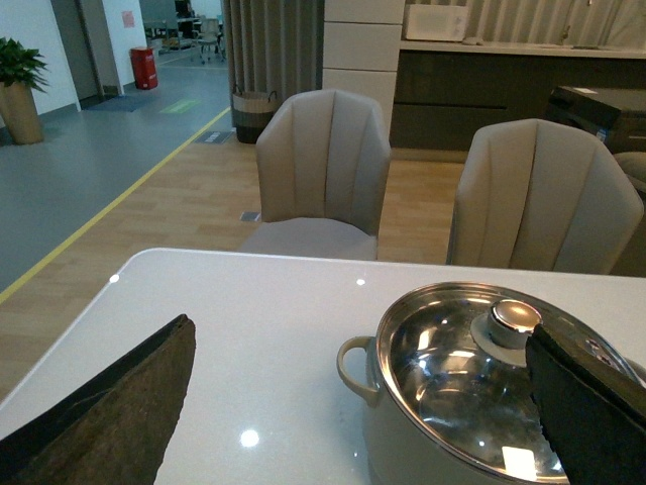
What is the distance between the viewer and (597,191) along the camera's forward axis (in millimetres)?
1082

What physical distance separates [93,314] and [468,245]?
3.125 feet

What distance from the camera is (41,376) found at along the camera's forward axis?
533 mm

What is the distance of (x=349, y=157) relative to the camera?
148.3 centimetres

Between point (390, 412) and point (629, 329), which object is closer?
point (390, 412)

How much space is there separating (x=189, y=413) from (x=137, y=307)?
0.827ft

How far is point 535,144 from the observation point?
1.137 meters

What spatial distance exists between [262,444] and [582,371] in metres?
0.440

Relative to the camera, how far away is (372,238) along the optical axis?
4.837ft

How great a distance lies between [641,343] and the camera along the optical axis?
0.635 meters

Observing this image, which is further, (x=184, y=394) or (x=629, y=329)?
(x=629, y=329)

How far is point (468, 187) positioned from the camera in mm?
1098

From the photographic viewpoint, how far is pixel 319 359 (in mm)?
576

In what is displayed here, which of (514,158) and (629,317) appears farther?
(514,158)

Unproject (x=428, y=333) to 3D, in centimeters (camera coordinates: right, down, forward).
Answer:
(12.2, 9.8, 46.3)

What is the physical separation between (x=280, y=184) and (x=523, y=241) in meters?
0.861

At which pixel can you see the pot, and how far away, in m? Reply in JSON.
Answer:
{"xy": [424, 424], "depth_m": 0.324}

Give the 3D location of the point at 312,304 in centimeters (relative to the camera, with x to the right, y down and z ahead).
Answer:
(-1.7, 9.5, 68.6)
